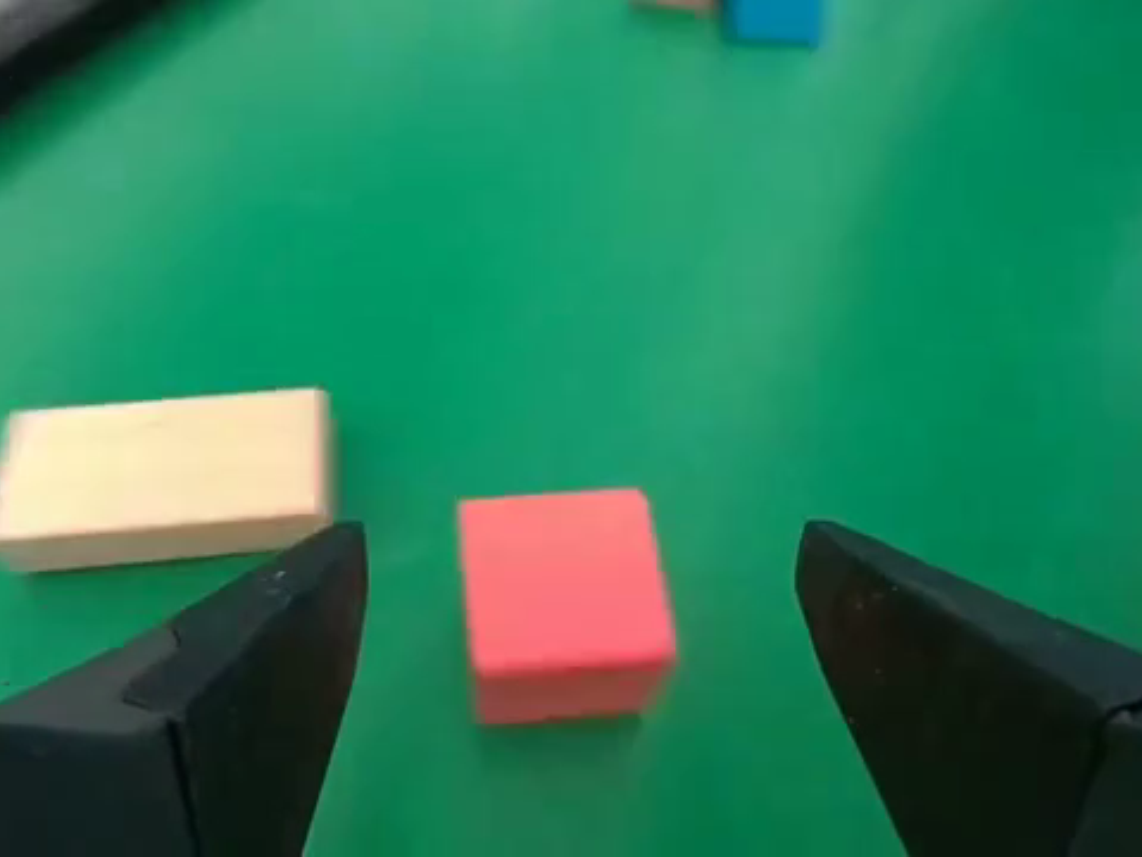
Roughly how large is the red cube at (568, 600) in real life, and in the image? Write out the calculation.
True size ≈ 3.7 cm
Endpoints: (559, 495), (578, 715)
Size in pixels = √((578 - 559)² + (715 - 495)²) = 221 px
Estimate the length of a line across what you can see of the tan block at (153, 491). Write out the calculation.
True size ≈ 3.1 cm
Endpoints: (147, 403), (159, 558)
Size in pixels = √((159 - 147)² + (558 - 403)²) = 155 px
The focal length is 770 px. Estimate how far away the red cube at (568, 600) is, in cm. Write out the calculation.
Distance = focal length · true size / size in pixels = 770 · 3.7 / 221 = 12.9 cm
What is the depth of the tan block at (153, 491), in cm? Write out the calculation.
Distance = focal length · true size / size in pixels = 770 · 3.1 / 155 = 15.4 cm
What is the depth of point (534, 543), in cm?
12.5
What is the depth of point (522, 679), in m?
0.117
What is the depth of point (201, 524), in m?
0.142
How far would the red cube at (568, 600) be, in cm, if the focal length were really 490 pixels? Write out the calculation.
Distance = focal length · true size / size in pixels = 490 · 3.7 / 221 = 8.2 cm
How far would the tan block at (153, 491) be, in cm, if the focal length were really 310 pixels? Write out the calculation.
Distance = focal length · true size / size in pixels = 310 · 3.1 / 155 = 6.2 cm
